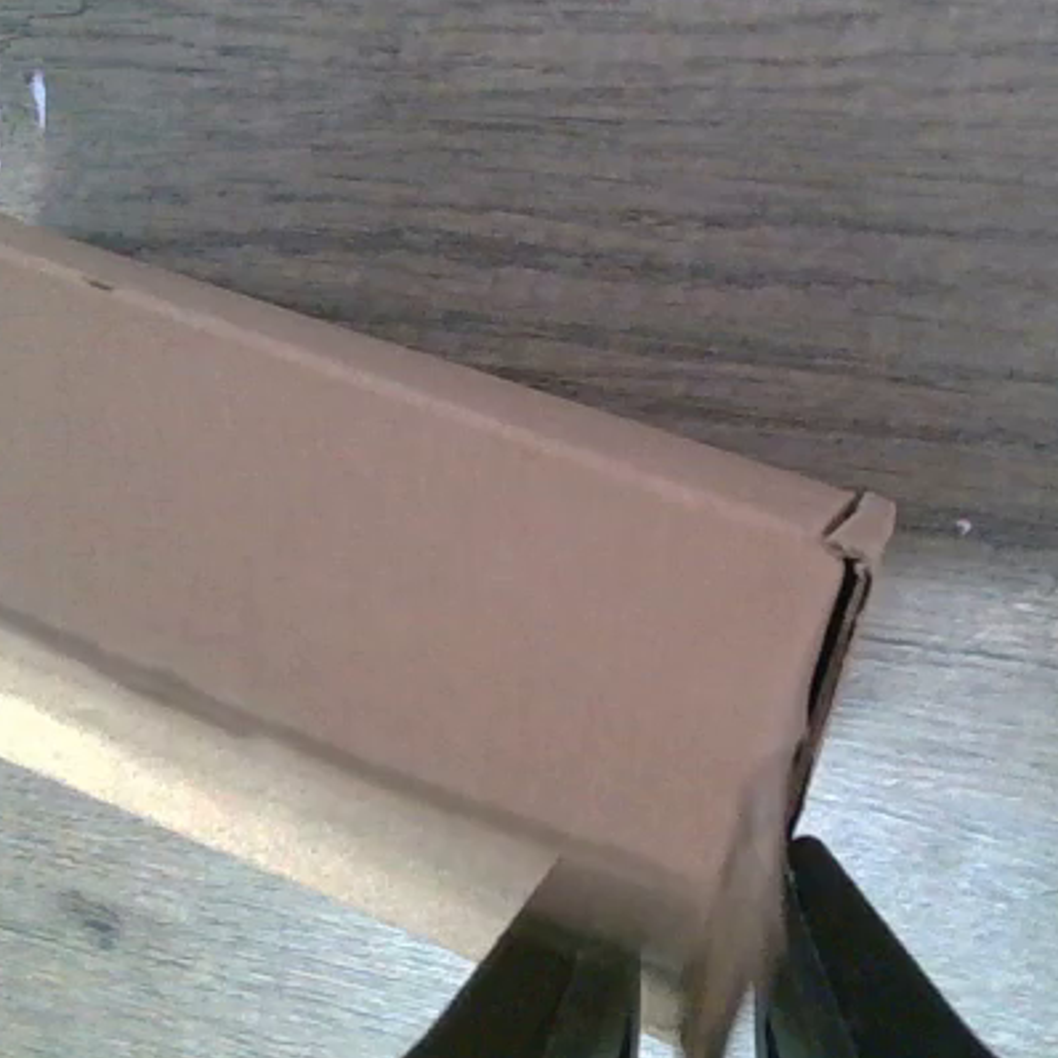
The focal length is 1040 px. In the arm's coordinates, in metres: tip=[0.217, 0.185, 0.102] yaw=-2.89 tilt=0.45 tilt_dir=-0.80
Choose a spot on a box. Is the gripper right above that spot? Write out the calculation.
Box: at (312, 551)
Where the gripper would land: (695, 898)
Gap right in the image ≈ -0.043 m
Gap up in the image ≈ 0.031 m
Image right, in the arm's axes = (cos(yaw), sin(yaw)) = (cos(-2.89), sin(-2.89)) = (-0.969, -0.249)
Image up, in the arm's axes = (-sin(yaw), cos(yaw)) = (0.249, -0.969)
Move = gap right × image right + gap up × image up = -0.043 × (-0.969, -0.249) + 0.031 × (0.249, -0.969) = (0.049, -0.019) m
New position = tip + move = (0.217, 0.185) + (0.049, -0.019) = (0.266, 0.166) m
Distance to move = √(0.049² + (-0.019)²) = 0.053 m
Lined up (within 0.02 m)? 0.053 ≥ 0.02, so no
